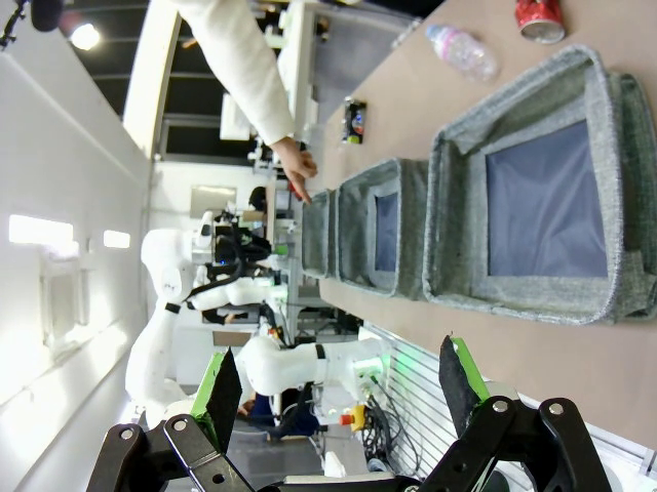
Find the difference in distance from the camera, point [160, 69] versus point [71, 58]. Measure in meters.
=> 2.64
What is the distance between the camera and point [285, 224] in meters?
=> 2.55
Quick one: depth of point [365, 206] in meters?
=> 0.82
